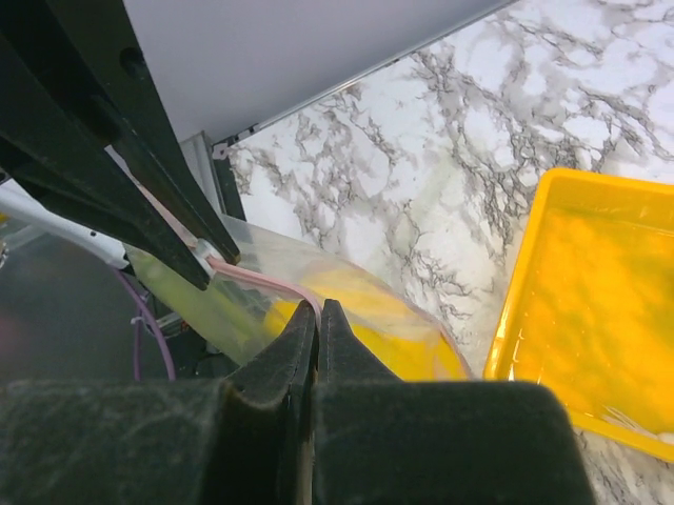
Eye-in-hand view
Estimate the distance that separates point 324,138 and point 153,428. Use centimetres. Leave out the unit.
62.6

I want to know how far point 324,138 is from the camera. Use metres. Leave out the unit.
0.628

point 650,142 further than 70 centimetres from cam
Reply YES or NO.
NO

